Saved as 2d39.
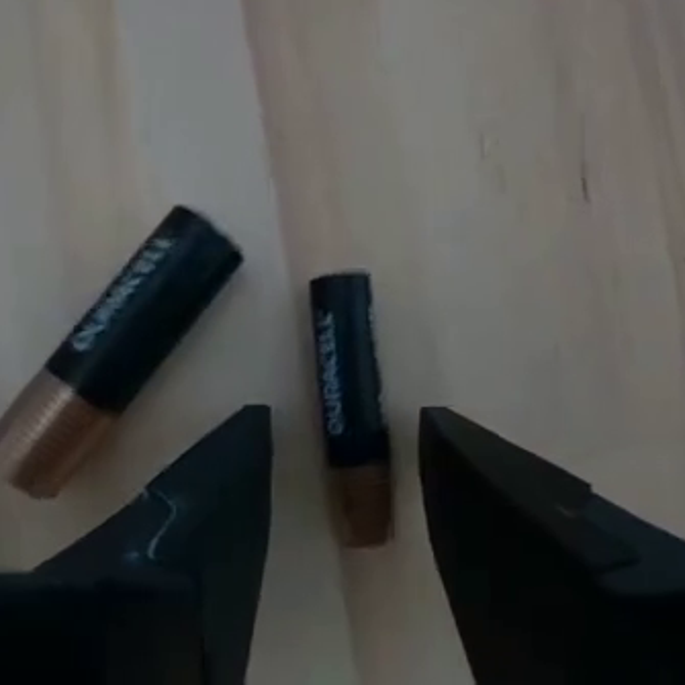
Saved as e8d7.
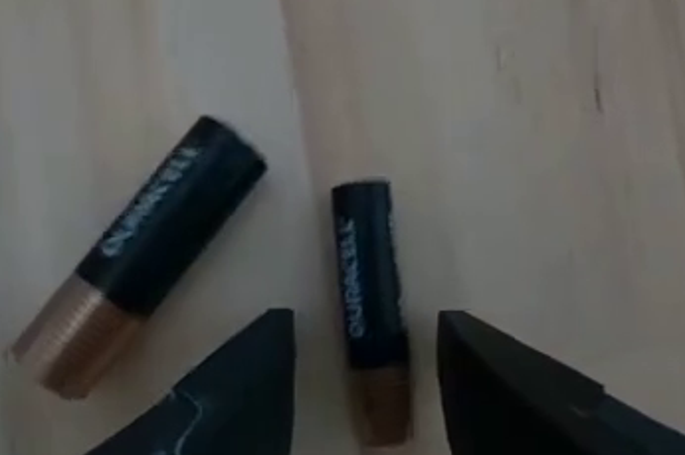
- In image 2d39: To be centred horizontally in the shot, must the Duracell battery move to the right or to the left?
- right
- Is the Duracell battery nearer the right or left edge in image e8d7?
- left
